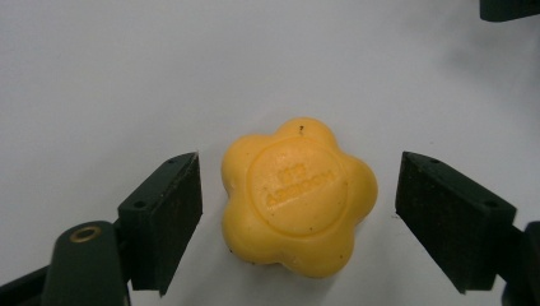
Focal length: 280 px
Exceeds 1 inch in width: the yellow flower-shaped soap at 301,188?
yes
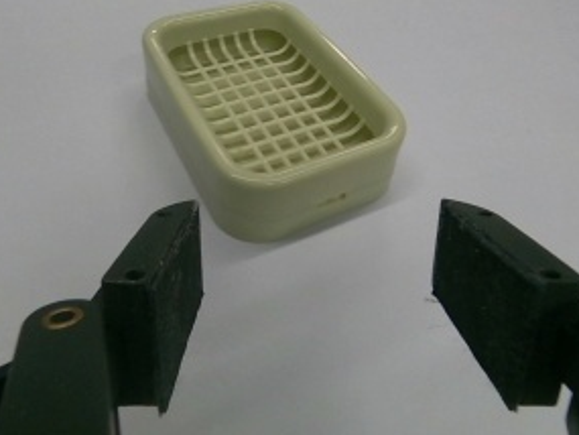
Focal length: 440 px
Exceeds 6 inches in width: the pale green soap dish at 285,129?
no
